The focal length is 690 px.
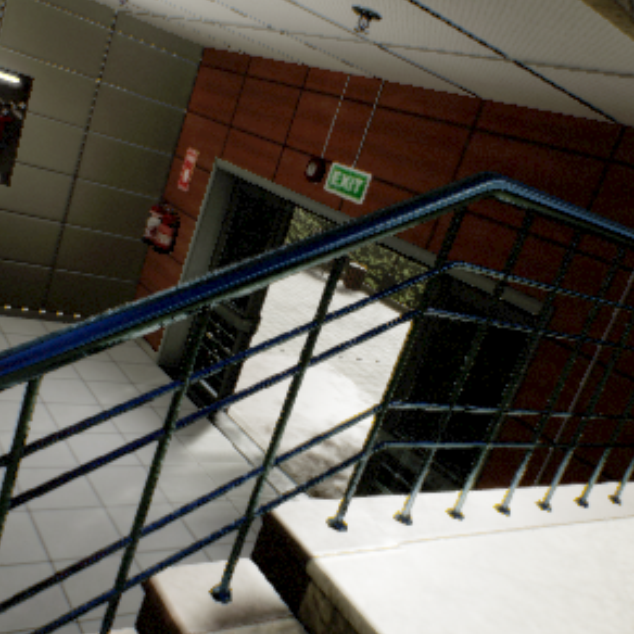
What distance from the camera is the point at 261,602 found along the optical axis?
1704 mm

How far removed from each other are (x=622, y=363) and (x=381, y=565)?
2384 millimetres

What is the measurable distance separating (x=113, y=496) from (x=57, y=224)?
3.57 m

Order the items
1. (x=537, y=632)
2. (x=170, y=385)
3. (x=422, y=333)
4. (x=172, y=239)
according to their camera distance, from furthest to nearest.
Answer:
(x=172, y=239), (x=422, y=333), (x=537, y=632), (x=170, y=385)

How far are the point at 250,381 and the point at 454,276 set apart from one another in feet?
12.8

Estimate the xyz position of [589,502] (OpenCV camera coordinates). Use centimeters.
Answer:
(103, 71, 267)

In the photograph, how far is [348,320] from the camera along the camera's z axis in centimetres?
1570

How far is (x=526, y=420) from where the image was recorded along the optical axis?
3986 mm

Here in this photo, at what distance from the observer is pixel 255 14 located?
13.9 ft

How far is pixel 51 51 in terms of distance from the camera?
6.59m

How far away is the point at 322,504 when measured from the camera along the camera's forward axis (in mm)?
1918

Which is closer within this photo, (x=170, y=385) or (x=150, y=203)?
(x=170, y=385)

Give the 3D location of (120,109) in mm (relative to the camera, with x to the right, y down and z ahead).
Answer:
(-2050, -2141, 7174)

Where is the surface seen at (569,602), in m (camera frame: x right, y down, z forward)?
(0.68, 0.77, 1.88)

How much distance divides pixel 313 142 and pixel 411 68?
66.1 inches

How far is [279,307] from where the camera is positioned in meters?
14.6

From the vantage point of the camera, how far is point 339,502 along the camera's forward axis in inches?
77.4

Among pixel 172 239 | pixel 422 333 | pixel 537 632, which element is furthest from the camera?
pixel 172 239

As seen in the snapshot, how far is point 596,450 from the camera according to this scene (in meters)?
3.66

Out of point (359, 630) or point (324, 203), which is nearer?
point (359, 630)

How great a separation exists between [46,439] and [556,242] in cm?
336

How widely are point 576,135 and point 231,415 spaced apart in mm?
4166

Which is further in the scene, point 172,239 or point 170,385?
point 172,239
